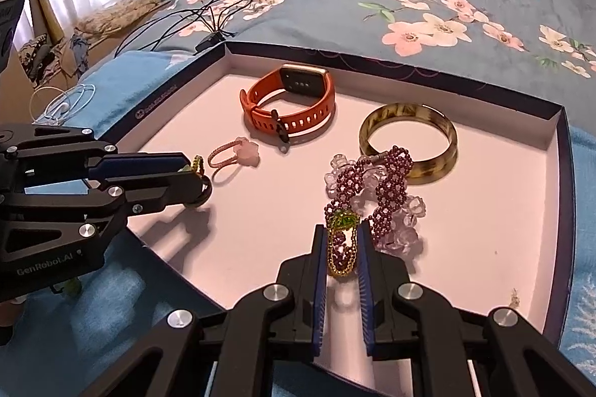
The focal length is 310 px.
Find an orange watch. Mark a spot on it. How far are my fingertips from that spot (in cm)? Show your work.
Where the fingertips would meet: at (342, 243), depth ≈ 12.9 cm
Orange watch: at (302, 80), depth ≈ 22.9 cm
Ahead = object depth - fingertip depth = 22.9 - 12.9 = 10.0 cm
Right of the fingertips ≈ -2.9 cm
Down from the fingertips ≈ -9.5 cm
Straight-line distance = sqrt(ahead^2 + right^2 + down^2) = sqrt(10.0^2 + (-2.9)^2 + (-9.5)^2) = 14.1 cm
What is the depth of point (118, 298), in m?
0.130
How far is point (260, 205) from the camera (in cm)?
17.1
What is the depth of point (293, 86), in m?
0.237
